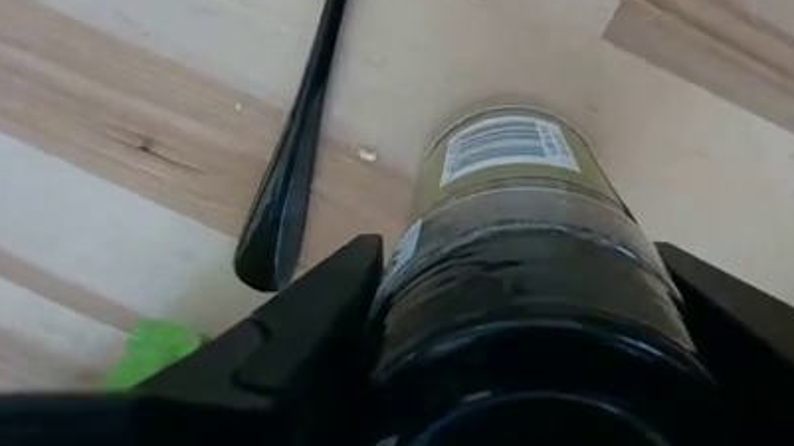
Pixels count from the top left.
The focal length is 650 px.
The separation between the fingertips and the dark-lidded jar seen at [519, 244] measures 3.5 cm.
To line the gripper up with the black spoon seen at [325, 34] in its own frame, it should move 4.2 cm to the left and 2.9 cm up.
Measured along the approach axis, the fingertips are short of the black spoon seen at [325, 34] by 6.0 cm.
